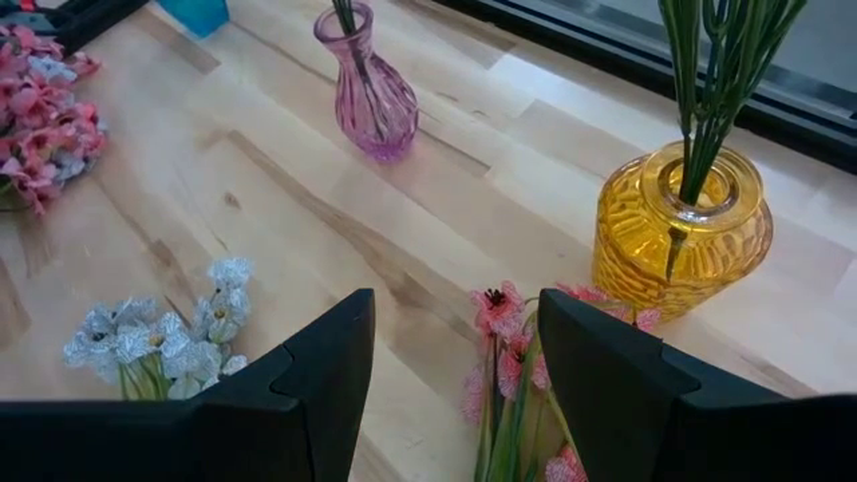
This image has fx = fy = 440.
Q: Turning the camera which way, left or right, would succeed in moving the yellow vase at [715, 233] toward the centre of the frame?
A: Right
Q: If the pink vase at [376, 99] tows the yellow vase at [715, 233] behind it, which way is the pair heading in the image, left or right?
A: Left
Q: Hand placement for shoving the pink vase at [376, 99] toward the gripper: right or left side of it, from the camera's view?
A: Left
